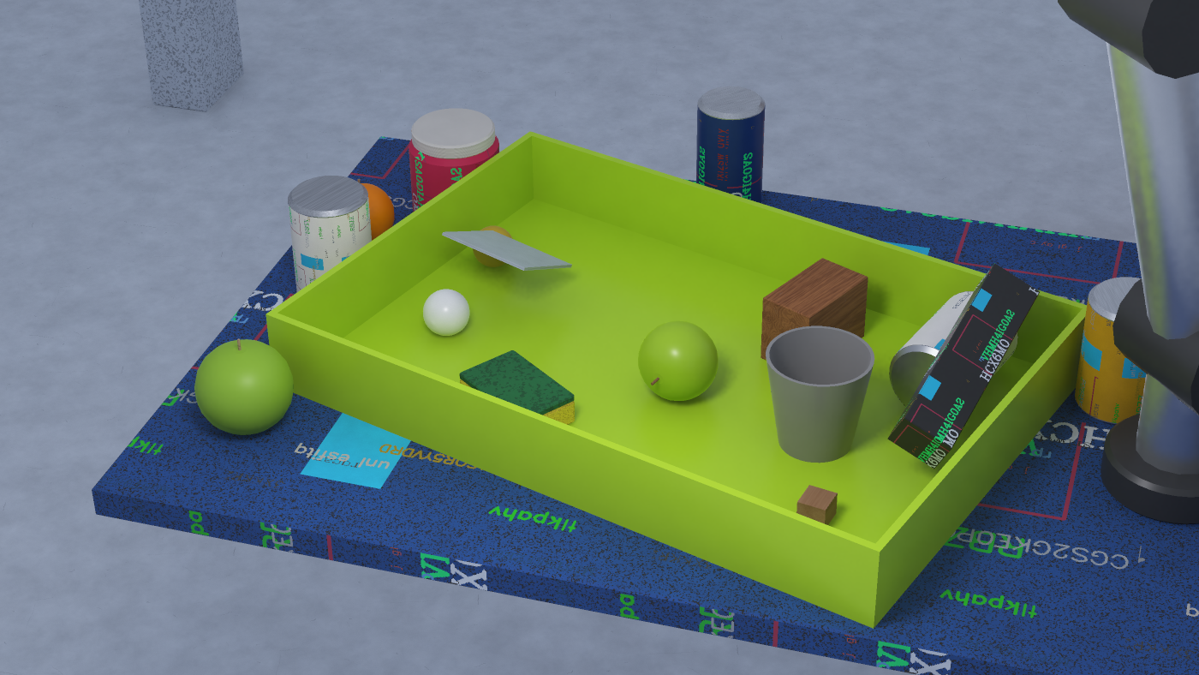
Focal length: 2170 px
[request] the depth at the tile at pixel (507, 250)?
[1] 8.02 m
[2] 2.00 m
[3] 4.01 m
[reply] 2
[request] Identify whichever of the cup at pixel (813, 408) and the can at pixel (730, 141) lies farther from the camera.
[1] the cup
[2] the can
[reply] 2
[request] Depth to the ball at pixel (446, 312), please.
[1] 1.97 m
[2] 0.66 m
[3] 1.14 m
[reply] 1
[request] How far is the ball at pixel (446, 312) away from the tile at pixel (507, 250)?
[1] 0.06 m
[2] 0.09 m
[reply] 2
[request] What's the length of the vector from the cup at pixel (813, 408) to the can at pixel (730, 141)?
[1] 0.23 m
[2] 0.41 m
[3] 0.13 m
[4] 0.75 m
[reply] 2
